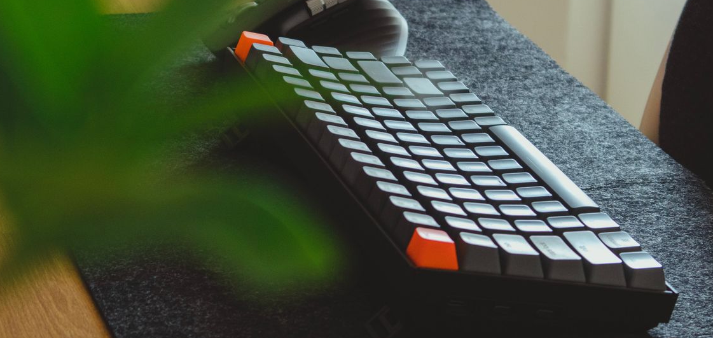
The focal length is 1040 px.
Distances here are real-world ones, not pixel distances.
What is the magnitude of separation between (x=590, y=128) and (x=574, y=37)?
60.0 inches

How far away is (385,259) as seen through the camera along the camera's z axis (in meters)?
0.48

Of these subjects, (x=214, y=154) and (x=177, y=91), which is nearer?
(x=177, y=91)

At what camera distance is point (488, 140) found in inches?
23.6

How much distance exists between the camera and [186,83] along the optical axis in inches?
12.1

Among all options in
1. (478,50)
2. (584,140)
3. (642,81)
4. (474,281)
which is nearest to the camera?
(474,281)

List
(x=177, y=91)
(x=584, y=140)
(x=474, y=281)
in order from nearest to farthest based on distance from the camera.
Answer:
1. (x=177, y=91)
2. (x=474, y=281)
3. (x=584, y=140)

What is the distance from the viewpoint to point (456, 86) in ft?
2.19

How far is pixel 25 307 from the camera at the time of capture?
0.50 meters

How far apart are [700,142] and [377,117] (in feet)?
1.16

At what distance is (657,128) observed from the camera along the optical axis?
0.90 metres

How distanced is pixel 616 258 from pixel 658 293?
1.0 inches

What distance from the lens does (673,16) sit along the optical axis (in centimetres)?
197

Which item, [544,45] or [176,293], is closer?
[176,293]

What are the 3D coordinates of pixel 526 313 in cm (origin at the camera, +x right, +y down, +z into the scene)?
(8, 7, 48)

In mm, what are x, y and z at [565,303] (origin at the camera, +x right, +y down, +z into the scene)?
(96, 62, 479)

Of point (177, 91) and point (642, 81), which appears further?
point (642, 81)

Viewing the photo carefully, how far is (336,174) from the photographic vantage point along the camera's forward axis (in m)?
0.54

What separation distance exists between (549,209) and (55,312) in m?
0.25

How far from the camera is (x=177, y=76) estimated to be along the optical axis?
9.0 inches

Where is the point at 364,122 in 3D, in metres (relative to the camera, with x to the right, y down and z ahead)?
(0.00, -0.03, 0.58)

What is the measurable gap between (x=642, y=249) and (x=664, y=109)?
39cm

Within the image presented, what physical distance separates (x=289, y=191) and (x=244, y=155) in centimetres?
7
